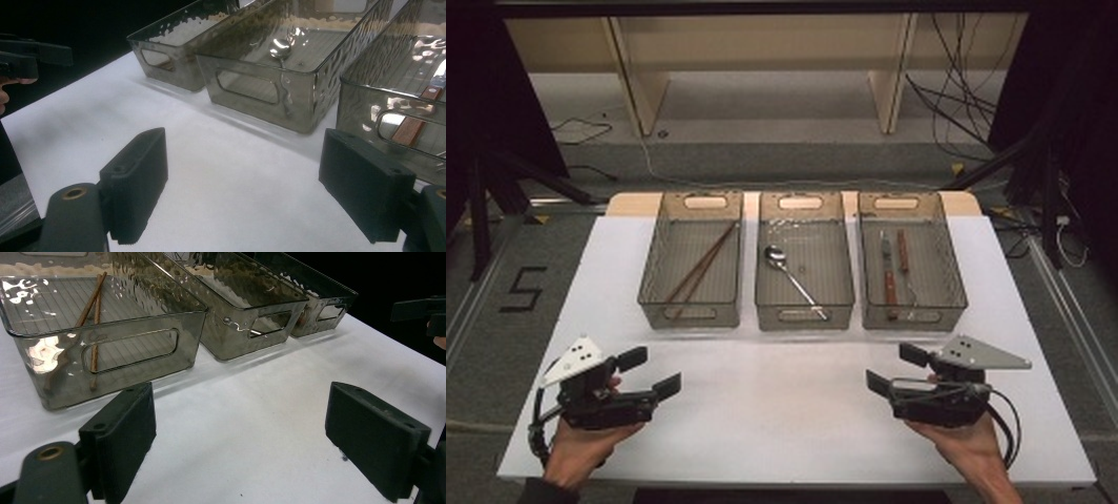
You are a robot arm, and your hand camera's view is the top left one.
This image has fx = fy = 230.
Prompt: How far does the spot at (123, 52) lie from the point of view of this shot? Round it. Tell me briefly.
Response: It's 63 centimeters away.

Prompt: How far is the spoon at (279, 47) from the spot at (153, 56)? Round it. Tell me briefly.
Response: About 20 centimeters.

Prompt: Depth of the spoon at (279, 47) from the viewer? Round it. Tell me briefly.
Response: Somewhere near 36 centimeters.

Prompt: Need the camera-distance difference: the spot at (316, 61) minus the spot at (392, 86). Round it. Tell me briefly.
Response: The spot at (316, 61) is 7 centimeters farther back.

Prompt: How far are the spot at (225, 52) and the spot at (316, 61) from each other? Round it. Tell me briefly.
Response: I get 14 centimeters.

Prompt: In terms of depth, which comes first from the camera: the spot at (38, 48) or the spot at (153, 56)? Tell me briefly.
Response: The closer one is the spot at (38, 48).

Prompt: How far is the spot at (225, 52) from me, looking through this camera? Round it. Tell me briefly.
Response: It's about 32 centimeters away.

